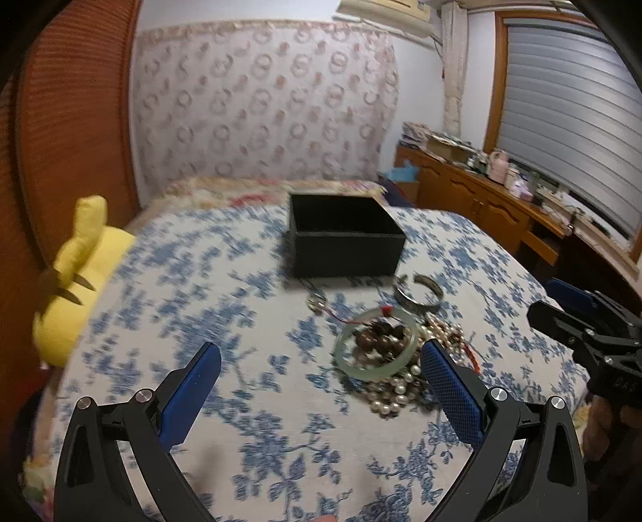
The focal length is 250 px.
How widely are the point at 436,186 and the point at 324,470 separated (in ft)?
6.447

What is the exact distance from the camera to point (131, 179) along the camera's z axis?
3.037 ft

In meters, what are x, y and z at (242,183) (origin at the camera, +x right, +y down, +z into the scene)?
(-0.465, -0.532, 1.348)

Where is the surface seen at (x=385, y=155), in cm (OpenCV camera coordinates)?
(63.3, -114.4, 214.3)

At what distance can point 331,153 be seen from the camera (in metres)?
2.028

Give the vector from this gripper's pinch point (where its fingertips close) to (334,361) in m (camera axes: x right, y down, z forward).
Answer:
(0.012, 0.039, 0.068)

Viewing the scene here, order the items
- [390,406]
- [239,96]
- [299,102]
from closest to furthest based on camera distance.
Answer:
[390,406] < [239,96] < [299,102]

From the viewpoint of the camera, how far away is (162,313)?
214 millimetres

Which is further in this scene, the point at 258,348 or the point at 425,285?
the point at 425,285

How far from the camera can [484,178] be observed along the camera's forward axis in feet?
4.563

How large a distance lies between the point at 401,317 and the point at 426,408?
8.2cm

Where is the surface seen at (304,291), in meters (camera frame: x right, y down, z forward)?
(-0.017, 0.019, 0.264)

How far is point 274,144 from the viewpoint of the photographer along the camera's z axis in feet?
6.139

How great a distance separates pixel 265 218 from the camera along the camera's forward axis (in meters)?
0.396

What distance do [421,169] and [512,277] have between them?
1.814m

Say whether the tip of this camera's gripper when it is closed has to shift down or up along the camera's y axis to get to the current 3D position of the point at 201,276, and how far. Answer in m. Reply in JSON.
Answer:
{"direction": "up", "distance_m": 0.032}

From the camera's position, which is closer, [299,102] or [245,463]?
[245,463]

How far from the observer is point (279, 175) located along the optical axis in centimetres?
204.7

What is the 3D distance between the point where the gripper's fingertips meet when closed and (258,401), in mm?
82

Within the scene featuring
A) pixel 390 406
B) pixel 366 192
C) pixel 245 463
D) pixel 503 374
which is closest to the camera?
pixel 245 463

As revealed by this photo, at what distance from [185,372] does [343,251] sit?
20.9cm

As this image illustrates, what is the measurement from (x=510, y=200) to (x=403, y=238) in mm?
1345

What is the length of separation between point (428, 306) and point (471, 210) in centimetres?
151.0

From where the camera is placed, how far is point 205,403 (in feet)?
0.500

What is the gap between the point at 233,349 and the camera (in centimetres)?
19.6

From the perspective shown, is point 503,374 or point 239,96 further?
point 239,96

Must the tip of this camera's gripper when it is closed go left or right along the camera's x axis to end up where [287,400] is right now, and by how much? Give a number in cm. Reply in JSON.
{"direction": "left", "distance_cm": 2.5}
